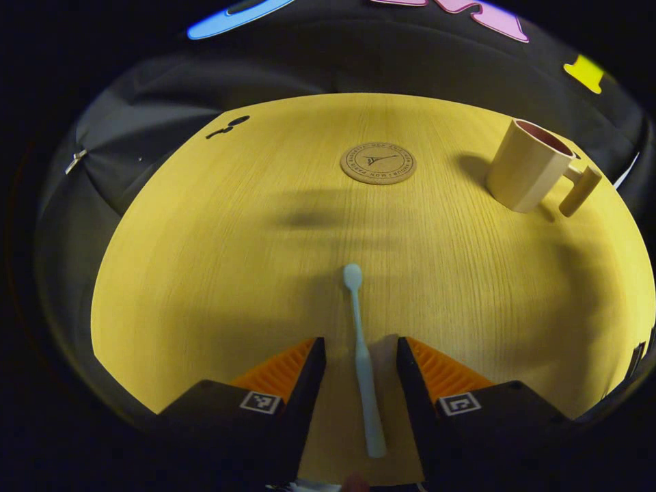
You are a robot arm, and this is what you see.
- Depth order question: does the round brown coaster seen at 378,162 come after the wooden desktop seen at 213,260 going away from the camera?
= yes
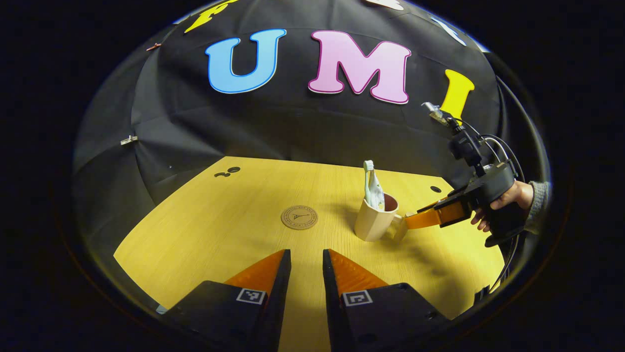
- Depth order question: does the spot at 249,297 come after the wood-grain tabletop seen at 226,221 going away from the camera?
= no
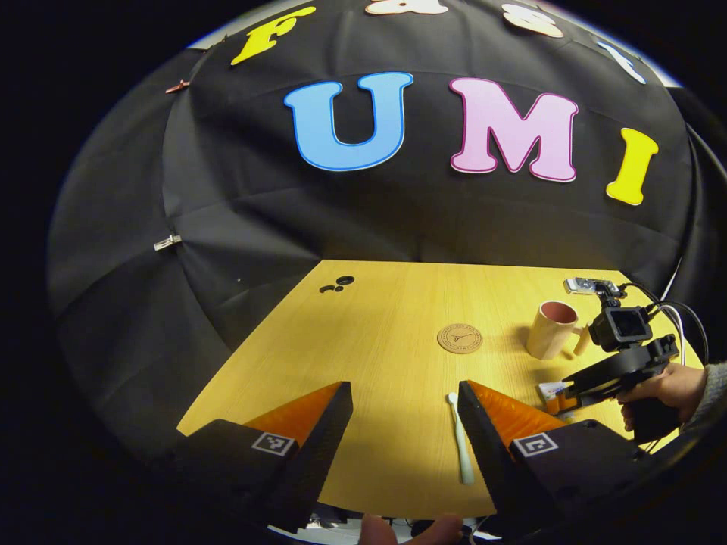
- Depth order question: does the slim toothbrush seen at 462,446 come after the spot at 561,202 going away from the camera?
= no
